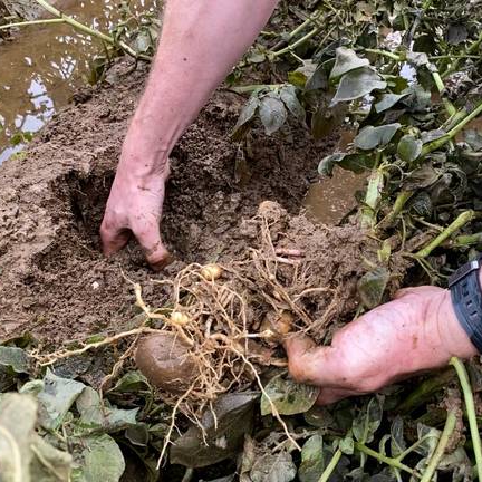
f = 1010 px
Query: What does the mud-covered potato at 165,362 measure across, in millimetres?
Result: Around 48 millimetres.
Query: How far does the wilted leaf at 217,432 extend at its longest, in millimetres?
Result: Around 81 millimetres.
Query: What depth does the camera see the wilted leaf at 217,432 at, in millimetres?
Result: Around 728 millimetres.
